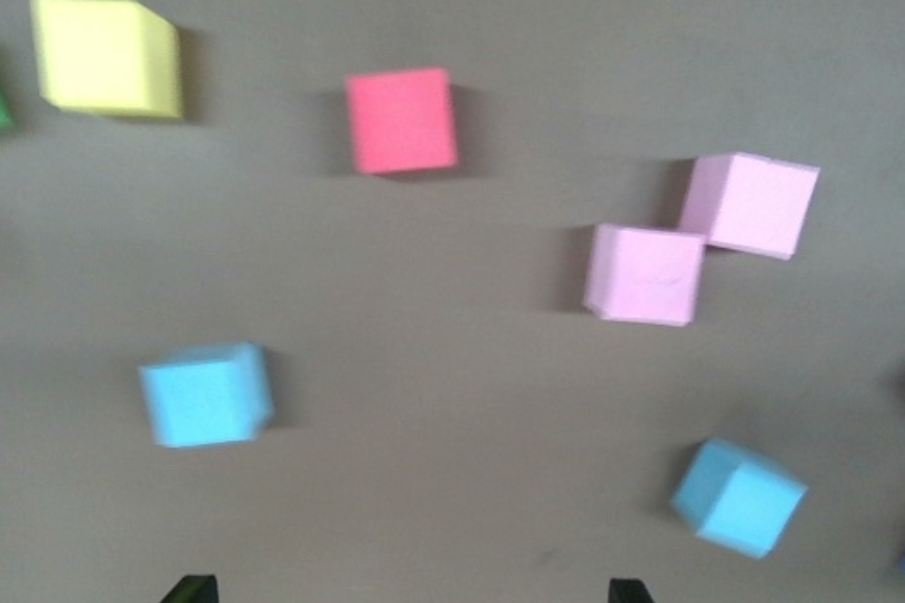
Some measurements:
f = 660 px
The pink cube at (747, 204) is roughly 3 inches across.
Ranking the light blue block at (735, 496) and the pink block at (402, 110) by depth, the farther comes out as the light blue block.
